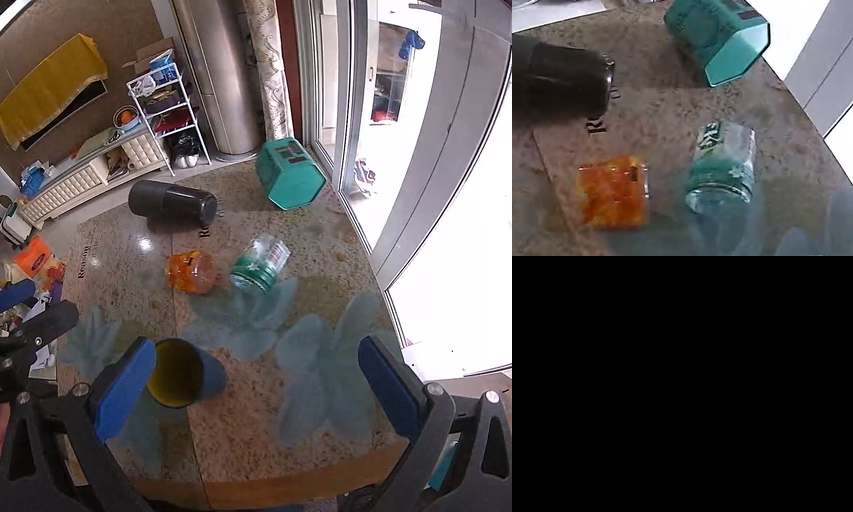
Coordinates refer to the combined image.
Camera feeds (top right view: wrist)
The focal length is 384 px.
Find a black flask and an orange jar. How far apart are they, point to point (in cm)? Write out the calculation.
Black flask: at (529, 69), depth ≈ 36.0 cm
Orange jar: at (614, 191), depth ≈ 31.5 cm
Gap across the image ≈ 14.2 cm
Depth gap = 36.0 - 31.5 = 4.5 cm
Total distance = √(gap across the image² + depth gap²) = √(14.2² + 4.5²) = 14.9 cm
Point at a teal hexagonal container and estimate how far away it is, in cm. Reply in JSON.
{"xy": [720, 34], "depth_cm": 39.6}
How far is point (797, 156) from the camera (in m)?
0.433
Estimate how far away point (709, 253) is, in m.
0.360
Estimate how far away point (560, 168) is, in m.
0.385
